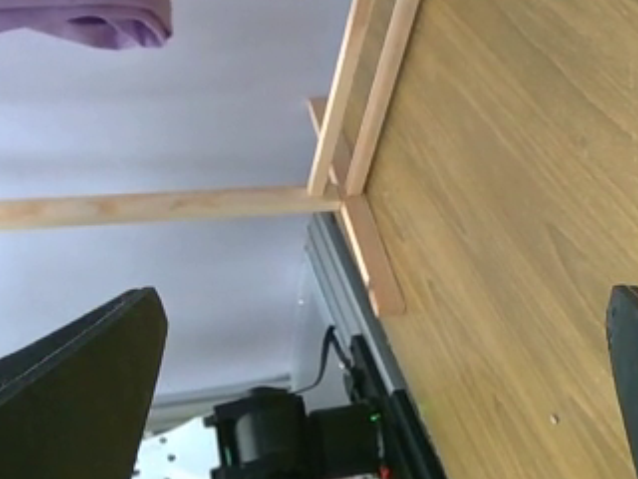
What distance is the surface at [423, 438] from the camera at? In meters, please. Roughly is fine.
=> 0.64
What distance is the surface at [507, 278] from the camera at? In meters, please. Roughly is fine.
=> 0.48
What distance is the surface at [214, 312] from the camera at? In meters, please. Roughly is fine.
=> 0.98
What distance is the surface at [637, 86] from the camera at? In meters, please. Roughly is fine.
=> 0.35
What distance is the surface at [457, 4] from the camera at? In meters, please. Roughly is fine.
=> 0.52
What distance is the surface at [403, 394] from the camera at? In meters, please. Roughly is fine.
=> 0.68
